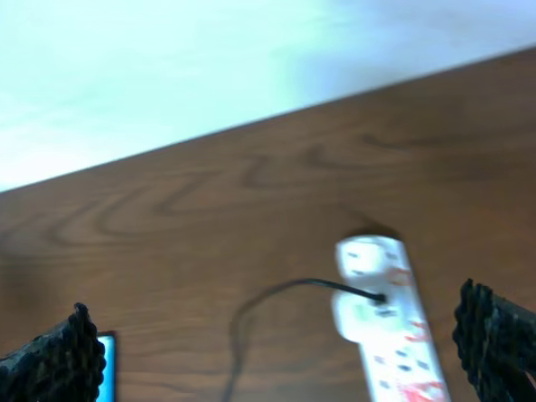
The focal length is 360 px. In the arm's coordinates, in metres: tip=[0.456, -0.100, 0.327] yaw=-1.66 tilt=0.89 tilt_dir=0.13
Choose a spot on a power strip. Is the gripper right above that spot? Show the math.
Power strip: pixel (388, 327)
Going straight down, the gripper lands at: (347, 358)
Offset right in the picture: about 0.043 m
Offset up in the picture: about 0.026 m
Picture right, in the arm's axes = (cos(yaw), sin(yaw)) = (cos(-1.66), sin(-1.66)) = (-0.089, -0.996)
Picture up, in the arm's axes = (-sin(yaw), cos(yaw)) = (0.996, -0.089)
Move = offset right * picture right + offset up * picture up = 0.043 * (-0.089, -0.996) + 0.026 * (0.996, -0.089) = (0.022, -0.045) m
New position = tip + move = (0.456, -0.100) + (0.022, -0.045) = (0.478, -0.145) m
Distance to move = sqrt(0.022^2 + (-0.045)^2) = 0.050 m
Lined up (within 0.02 m)? 0.050 >= 0.02, so no
